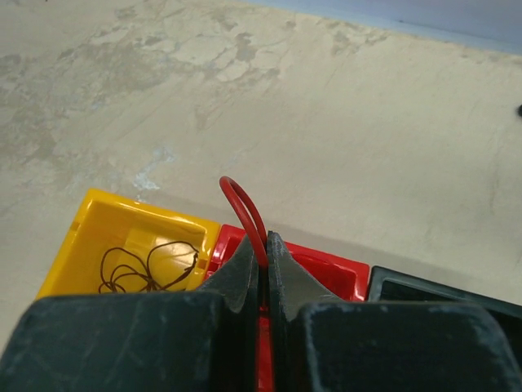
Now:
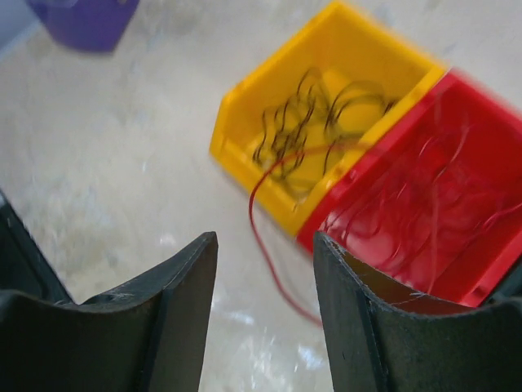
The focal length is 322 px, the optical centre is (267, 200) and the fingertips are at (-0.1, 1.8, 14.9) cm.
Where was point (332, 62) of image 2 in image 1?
[128, 226]
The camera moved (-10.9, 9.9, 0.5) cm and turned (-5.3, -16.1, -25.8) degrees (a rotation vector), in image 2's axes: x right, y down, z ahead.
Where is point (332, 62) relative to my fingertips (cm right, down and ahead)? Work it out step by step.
Same point in image 1: (128, 226)
Lens distortion: small
With the camera's turn undone = (128, 226) rotated by (5.3, 16.1, 25.8) degrees = (232, 157)
Parallax in x = 232 − 332 = -100 px
Pixels from centre = 232 − 267 = -35 px
Depth = (focal length × move right − pixels from centre × move ahead) ÷ parallax = (322 × (-10.9) − (-35) × 0.5) ÷ (-100) = (-3509.8 − (-17.5)) ÷ (-100) = -3492.3 ÷ (-100) = 34.9 cm
Right of the camera ≈ 7.1 cm
Down from the camera ≈ -15.1 cm
From the fingertips = (right, down, depth) − fingertips = (7.1, -15.1, 34.9) − (-0.1, 1.8, 14.9) = (7.2, -16.9, 20.0) cm
Would closing now pinch that exact spot? no
